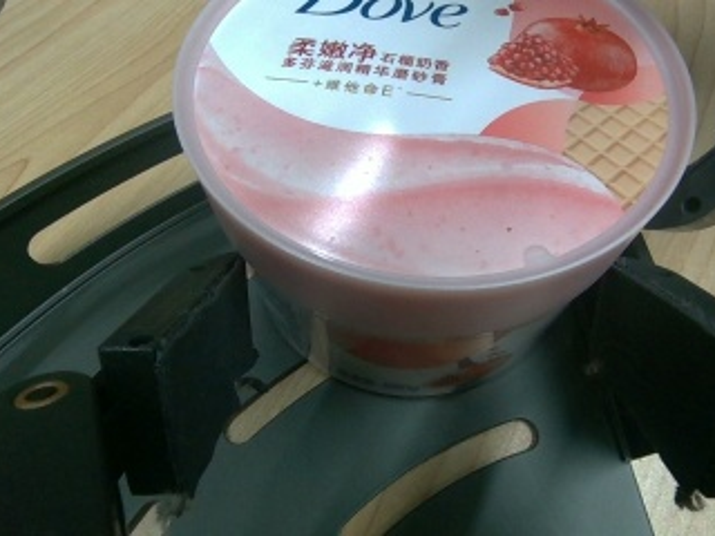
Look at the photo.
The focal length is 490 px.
The spot at pixel 68,184 sits twelve centimetres from the camera.
The range from the camera to the tub seen at 430,202 is seven centimetres.
In camera coordinates, the spot at pixel 39,347 has a depth of thirteen centimetres.
The camera is separated from the spot at pixel 342,275 by six centimetres.
